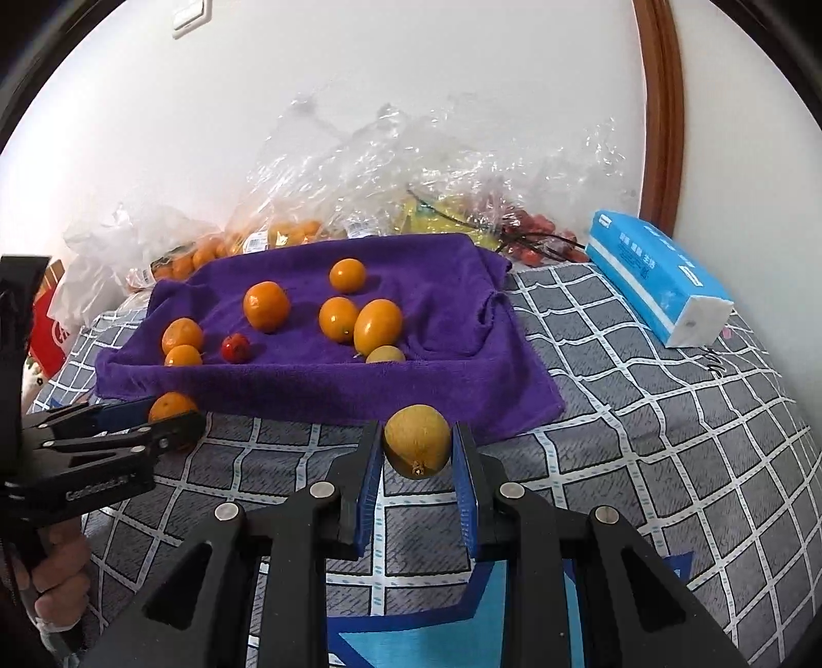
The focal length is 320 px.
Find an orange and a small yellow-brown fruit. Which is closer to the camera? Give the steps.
Orange: pixel (172, 405), depth ≈ 15.7 cm
Small yellow-brown fruit: pixel (417, 447), depth ≈ 10.5 cm
Comparison: 10.5 < 15.7
Answer: small yellow-brown fruit
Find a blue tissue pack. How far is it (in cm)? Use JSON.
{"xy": [652, 277], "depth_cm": 20.6}
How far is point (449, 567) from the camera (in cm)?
11.2
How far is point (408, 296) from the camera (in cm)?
27.9
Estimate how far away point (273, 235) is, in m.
0.38
